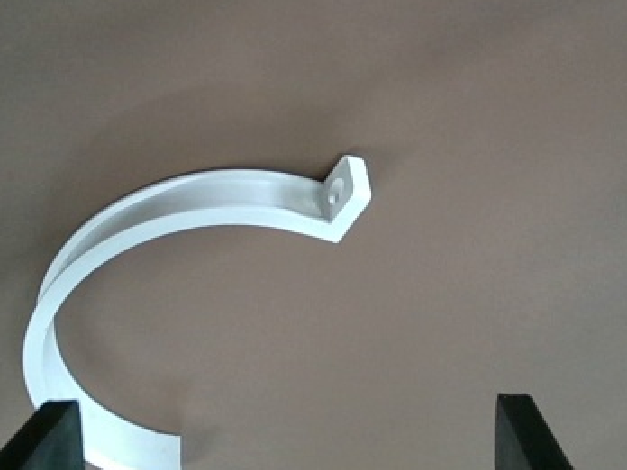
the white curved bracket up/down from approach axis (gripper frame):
up by 3.6 cm
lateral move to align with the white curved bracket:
left by 2.7 cm
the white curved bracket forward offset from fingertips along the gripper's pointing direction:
9.2 cm
